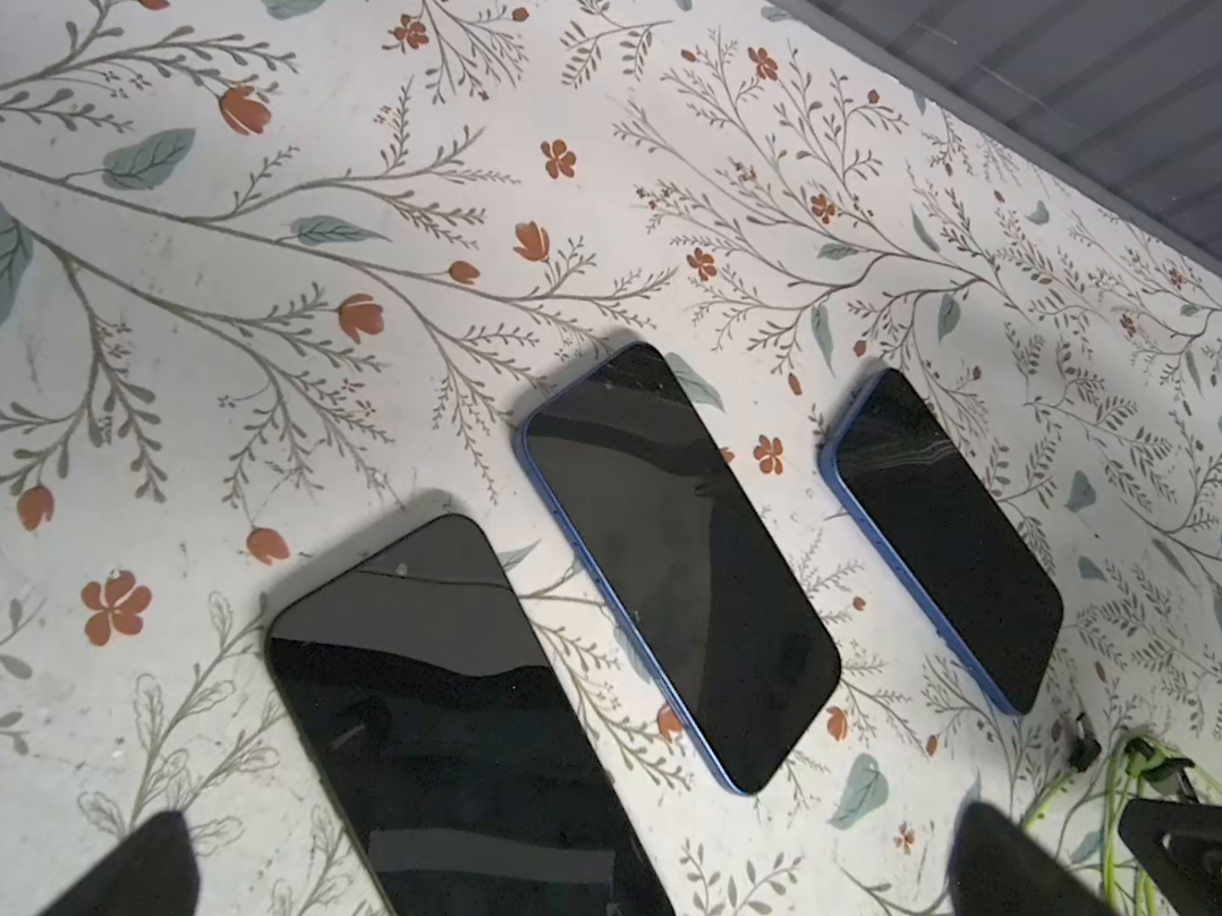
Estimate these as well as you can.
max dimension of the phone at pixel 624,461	14.6 centimeters
